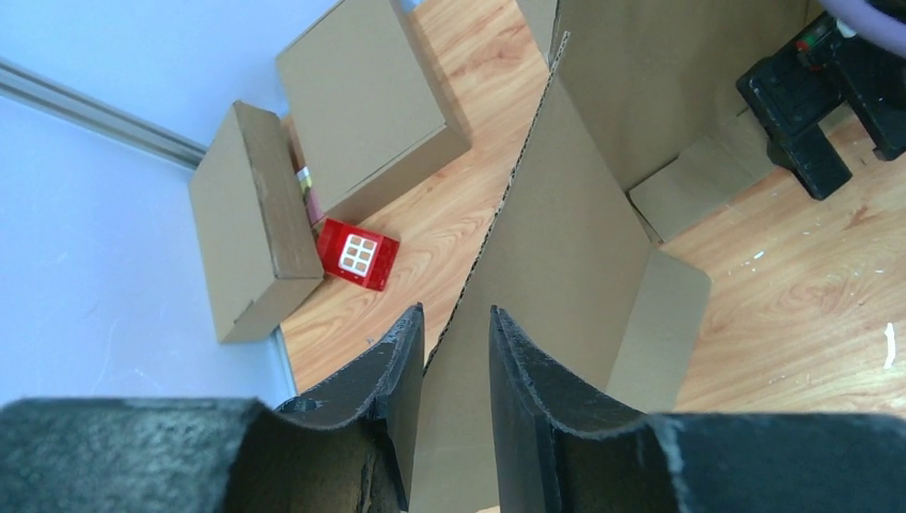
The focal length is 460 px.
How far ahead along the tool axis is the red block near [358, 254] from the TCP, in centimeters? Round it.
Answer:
Roughly 27 cm.
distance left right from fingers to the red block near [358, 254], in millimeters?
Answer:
122 mm to the left.
